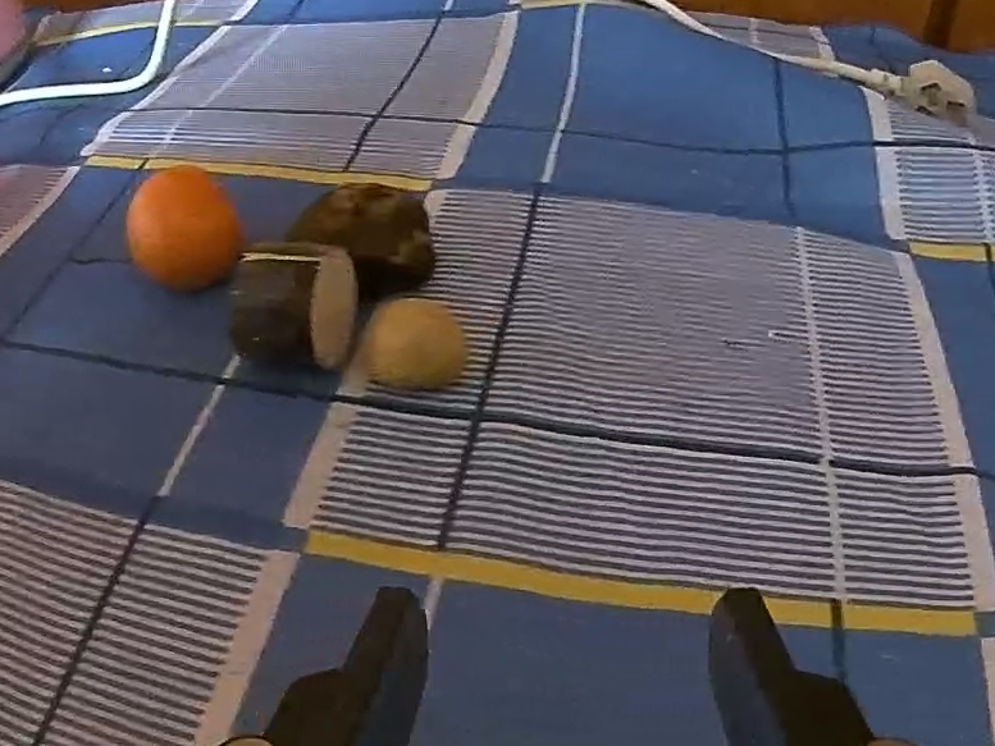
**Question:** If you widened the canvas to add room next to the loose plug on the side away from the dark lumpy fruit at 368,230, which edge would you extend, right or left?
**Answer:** right

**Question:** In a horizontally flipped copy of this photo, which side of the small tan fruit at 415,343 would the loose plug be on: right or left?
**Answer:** left

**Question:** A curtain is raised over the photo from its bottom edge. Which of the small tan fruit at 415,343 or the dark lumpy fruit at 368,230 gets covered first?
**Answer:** the small tan fruit

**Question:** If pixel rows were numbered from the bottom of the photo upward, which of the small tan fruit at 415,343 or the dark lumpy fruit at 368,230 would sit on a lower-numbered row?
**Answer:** the small tan fruit

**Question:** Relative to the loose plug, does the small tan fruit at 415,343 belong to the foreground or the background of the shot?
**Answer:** the foreground

